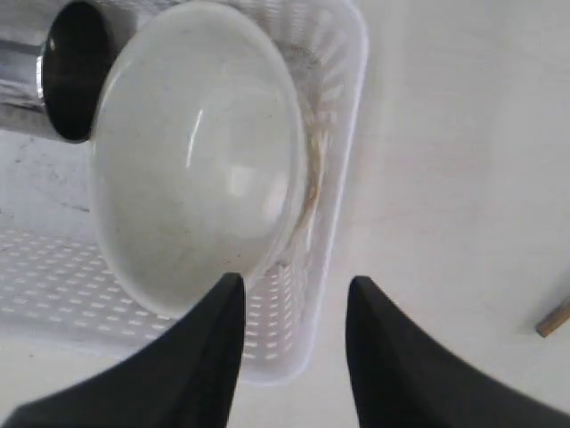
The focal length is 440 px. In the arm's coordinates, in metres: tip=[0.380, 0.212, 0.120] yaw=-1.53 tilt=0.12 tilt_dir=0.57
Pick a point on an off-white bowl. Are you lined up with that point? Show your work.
Off-white bowl: at (199, 162)
Spot straight below the gripper: (297, 199)
Error right in the picture ≈ -0.052 m
Error up in the picture ≈ 0.021 m
Picture right, in the arm's axes = (cos(yaw), sin(yaw)) = (cos(-1.53), sin(-1.53)) = (0.041, -0.999)
Picture up, in the arm's axes = (-sin(yaw), cos(yaw)) = (0.999, 0.041)
Move = error right × picture right + error up × picture up = -0.052 × (0.041, -0.999) + 0.021 × (0.999, 0.041) = (0.019, 0.053) m
Goal = tip + move = (0.380, 0.212) + (0.019, 0.053) = (0.399, 0.265) m
Distance to move = √(0.019² + 0.053²) = 0.056 m
Lined up (within 0.02 m)? 0.056 ≥ 0.02, so no
